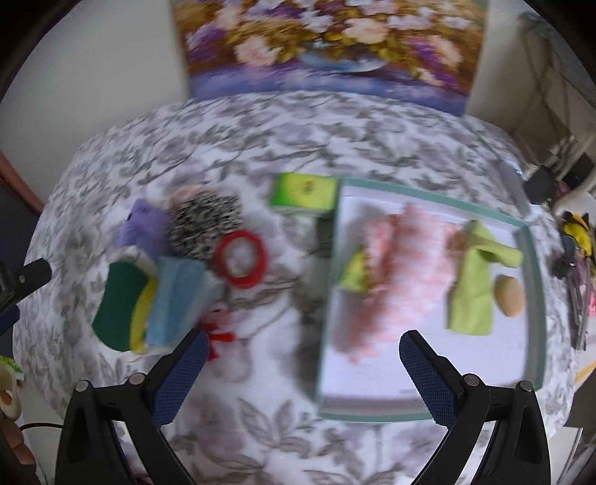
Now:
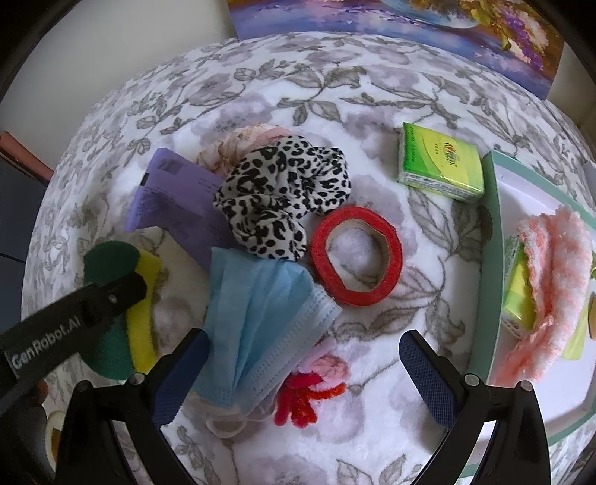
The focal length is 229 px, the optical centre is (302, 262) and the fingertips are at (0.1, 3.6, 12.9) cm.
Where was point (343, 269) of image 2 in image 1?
[237, 267]
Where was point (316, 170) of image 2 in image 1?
[219, 211]
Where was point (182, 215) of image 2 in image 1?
[150, 238]
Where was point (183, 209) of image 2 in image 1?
[150, 235]
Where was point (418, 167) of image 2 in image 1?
[282, 202]
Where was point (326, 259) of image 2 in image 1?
[223, 261]
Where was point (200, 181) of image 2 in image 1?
[160, 219]
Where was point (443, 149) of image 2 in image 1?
[303, 186]
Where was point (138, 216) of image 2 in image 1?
[124, 240]
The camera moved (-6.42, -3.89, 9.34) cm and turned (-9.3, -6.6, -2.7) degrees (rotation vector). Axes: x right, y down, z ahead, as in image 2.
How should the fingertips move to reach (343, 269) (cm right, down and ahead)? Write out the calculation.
Match in image 1: (237, 267)
Lens distortion: small
Without the rotation = (237, 267) rotated by (9.3, 6.6, 2.7) degrees = (265, 228)
Parallax in x = 265 − 343 = -78 px
Pixels from centre = 265 − 302 = -37 px
Depth = (focal length × move right − pixels from centre × move ahead) ÷ parallax = (229 × (-6.42) − (-37) × 9.34) ÷ (-78) = (-1470.18 − (-345.58)) ÷ (-78) = -1124.6 ÷ (-78) = 14.4 cm
Right of the camera = (x − centre x) × depth ÷ focal length = (343 − 302) × 14.4 ÷ 229 = 2.6 cm
Down from the camera = (y − centre y) × depth ÷ focal length = (269 − 262) × 14.4 ÷ 229 = 0.4 cm
Offset = (right, down, depth) − fingertips = (2.6, 0.4, 14.4) − (0.1, 3.6, 12.9) = (2.5, -3.2, 1.5) cm
Is that point where the fingertips would close? no
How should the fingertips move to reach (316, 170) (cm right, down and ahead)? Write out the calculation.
Match in image 1: (219, 211)
Lens distortion: too large to triangulate
Depth by eye ≈ 12.5 cm
Right of the camera ≈ 0.9 cm
Down from the camera ≈ -5.4 cm
Offset = (right, down, depth) − fingertips = (0.9, -5.4, 12.5) − (0.1, 3.6, 12.9) = (0.8, -9.0, -0.4) cm
Is that point where the fingertips would close? no
